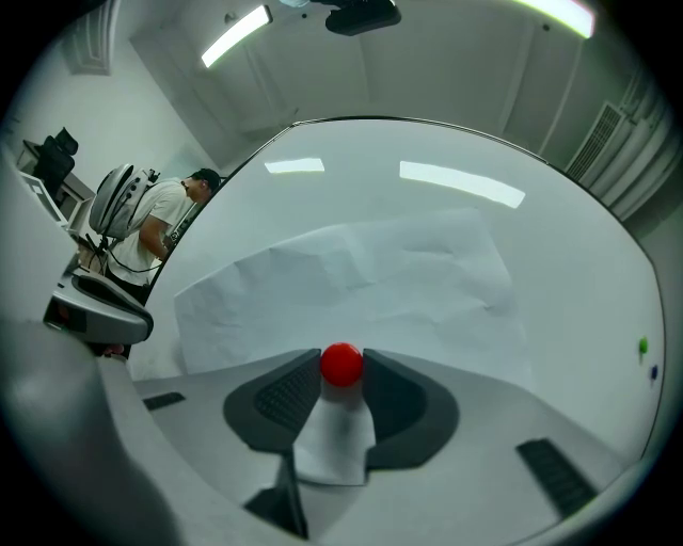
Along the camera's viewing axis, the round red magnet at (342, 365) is 10.3 cm out.
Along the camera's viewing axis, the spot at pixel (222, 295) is 12.7 cm out.
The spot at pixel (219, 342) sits 12.3 cm from the camera.
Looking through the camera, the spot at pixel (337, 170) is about 20.6 cm away.
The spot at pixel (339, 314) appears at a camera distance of 12.2 cm.
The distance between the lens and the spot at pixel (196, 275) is 18.1 cm.
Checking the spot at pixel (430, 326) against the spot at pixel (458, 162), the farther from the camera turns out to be the spot at pixel (458, 162).
